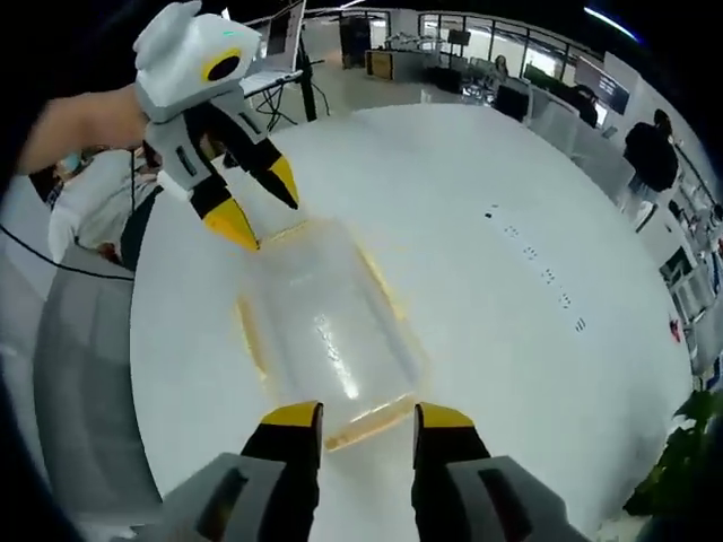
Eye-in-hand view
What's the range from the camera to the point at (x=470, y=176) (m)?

Estimated at 0.362 m.

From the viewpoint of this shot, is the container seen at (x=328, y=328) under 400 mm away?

yes

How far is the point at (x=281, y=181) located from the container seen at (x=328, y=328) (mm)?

Around 147 mm.

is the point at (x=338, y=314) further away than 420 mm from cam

no

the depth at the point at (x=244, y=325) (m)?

0.242 m from the camera.

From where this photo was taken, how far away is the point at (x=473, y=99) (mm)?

About 2823 mm from the camera.

